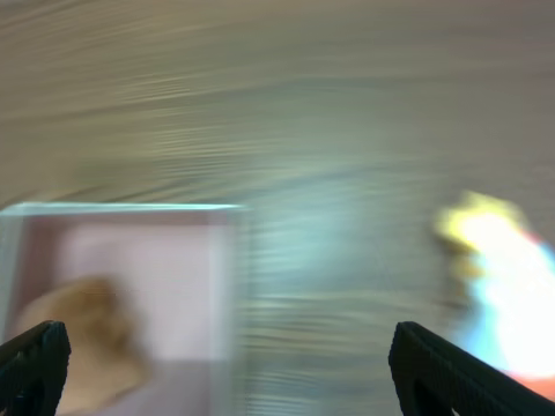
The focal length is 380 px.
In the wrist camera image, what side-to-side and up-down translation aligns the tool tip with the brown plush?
Left: 9.3cm, down: 17.0cm
